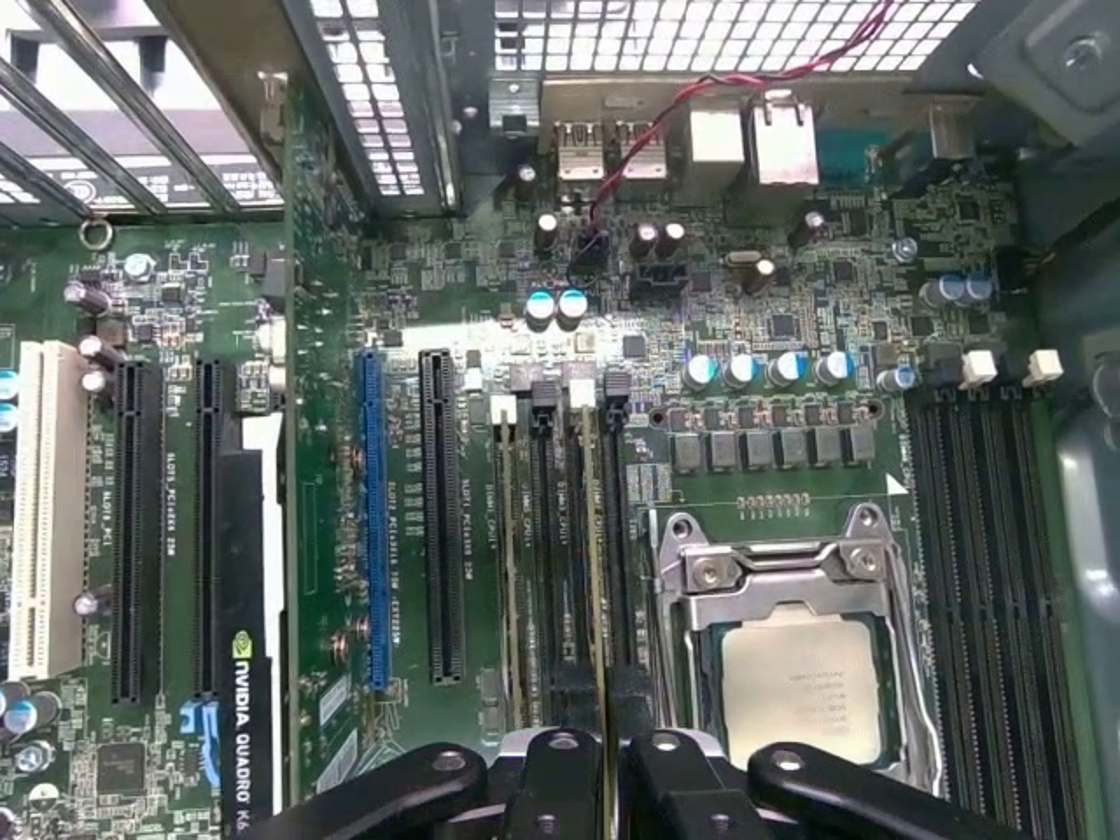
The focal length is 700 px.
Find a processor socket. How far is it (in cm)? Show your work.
Pixel: (795, 674)
Endpoints: (657, 657), (916, 648)
Apparent size = √((916 - 657)² + (657 - 648)²) = 259 px
True size ≈ 7.5 cm
Distance = focal length × true size / apparent size = 700 × 7.5 / 259 = 20.3 cm
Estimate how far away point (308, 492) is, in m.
0.132
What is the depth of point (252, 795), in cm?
11.9
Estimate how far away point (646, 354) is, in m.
0.205
